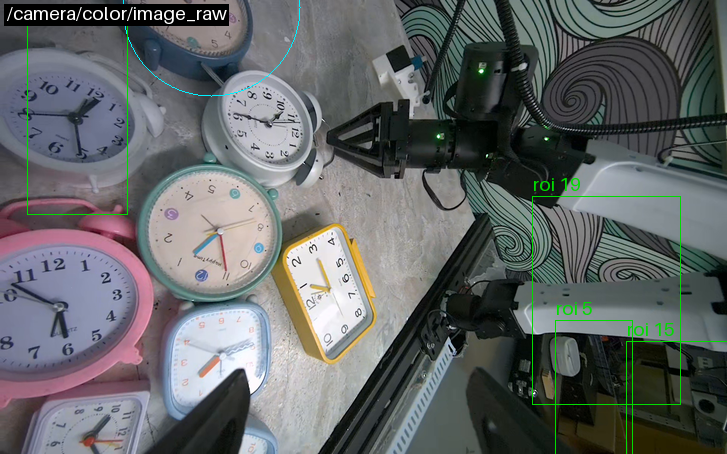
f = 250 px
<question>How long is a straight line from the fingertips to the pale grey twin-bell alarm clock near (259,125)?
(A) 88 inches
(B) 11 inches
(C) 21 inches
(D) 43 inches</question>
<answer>B</answer>
